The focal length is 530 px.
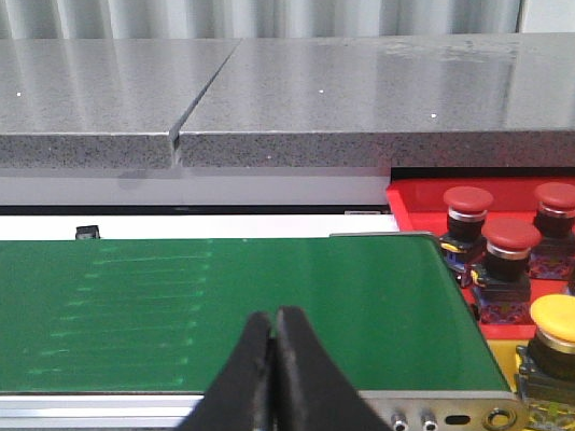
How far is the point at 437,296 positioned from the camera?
12.76 inches

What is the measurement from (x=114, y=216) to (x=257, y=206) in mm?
160

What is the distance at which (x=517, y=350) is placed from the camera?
0.325 meters

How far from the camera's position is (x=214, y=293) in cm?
32.8

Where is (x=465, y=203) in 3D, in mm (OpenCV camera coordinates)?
(139, -10, 419)

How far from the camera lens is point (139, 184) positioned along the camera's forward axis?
570 mm

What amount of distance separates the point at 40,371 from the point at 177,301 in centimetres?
8.3

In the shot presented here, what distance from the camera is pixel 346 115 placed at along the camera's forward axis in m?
0.572

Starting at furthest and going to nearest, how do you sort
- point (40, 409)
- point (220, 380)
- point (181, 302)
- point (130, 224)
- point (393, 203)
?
point (130, 224) > point (393, 203) > point (181, 302) > point (40, 409) > point (220, 380)

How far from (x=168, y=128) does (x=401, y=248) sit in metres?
0.280

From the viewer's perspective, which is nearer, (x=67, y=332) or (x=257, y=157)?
(x=67, y=332)

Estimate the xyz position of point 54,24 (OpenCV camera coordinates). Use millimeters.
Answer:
(-474, -389, 1067)

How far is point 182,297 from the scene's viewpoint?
1.065 feet

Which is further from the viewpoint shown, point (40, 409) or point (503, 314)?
point (503, 314)

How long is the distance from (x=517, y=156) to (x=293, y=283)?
0.311 meters

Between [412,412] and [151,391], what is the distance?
0.125m

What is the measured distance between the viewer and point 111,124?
554mm

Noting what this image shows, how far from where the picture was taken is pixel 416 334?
11.57 inches

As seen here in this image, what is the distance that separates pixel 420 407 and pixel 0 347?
22.1cm

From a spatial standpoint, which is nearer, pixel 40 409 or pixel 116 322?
pixel 40 409

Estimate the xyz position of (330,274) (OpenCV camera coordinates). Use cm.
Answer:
(2.8, 3.8, 34.6)

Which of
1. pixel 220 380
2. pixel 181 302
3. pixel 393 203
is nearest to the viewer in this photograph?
pixel 220 380

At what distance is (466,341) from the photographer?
28.9cm
